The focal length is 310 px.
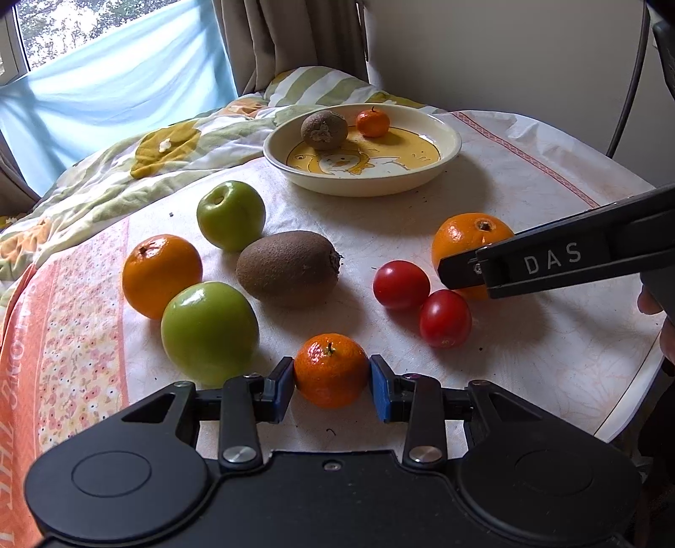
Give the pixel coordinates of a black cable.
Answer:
[635,84]

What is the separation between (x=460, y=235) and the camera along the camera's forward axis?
0.17 meters

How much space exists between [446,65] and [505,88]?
0.845ft

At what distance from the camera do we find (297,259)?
0.594ft

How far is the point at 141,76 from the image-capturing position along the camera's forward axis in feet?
3.14

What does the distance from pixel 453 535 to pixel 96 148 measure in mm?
1672

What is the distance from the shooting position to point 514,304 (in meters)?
0.18

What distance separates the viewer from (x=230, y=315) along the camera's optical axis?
152mm

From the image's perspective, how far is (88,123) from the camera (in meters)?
0.95

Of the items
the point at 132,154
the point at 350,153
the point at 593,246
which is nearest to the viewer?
the point at 593,246

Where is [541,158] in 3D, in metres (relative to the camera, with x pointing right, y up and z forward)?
(0.262, 0.169, 0.304)

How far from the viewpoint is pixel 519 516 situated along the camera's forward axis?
37 mm

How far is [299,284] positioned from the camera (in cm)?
18.1

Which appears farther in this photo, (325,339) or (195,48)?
(195,48)

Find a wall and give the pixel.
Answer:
(506, 50)

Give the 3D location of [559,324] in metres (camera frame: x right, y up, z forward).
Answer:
(0.150, -0.021, 0.168)

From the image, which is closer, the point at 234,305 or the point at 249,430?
the point at 249,430

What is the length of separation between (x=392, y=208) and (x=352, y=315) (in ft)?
0.37

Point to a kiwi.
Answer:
[289,267]

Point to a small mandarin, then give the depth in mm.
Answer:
(331, 374), 128 mm

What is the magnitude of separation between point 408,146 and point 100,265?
35.3 centimetres
